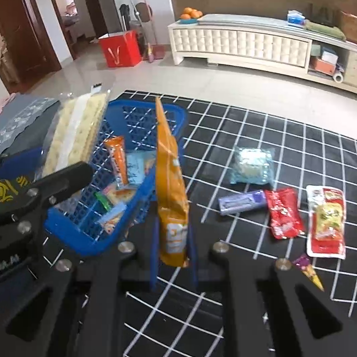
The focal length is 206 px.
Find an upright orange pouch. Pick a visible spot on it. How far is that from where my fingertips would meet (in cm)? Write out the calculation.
Where the fingertips would meet: at (173, 212), depth ≈ 12.9 cm
Upright orange pouch: at (170, 189), depth ≈ 10.4 cm
Ahead = object depth - fingertip depth = 10.4 - 12.9 = -2.5 cm
Right of the fingertips ≈ -0.2 cm
Down from the fingertips ≈ -1.9 cm
Total distance = √(ahead² + right² + down²) = √((-2.5)² + (-0.2)² + (-1.9)²) = 3.1 cm
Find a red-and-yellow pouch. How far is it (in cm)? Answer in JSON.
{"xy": [326, 222], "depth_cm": 25.4}
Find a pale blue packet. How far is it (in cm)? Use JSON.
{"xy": [252, 165], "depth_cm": 34.1}
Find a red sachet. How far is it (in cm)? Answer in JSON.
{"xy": [284, 212], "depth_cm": 29.6}
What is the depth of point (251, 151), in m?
0.359
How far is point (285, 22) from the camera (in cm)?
119.9
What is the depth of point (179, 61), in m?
1.752
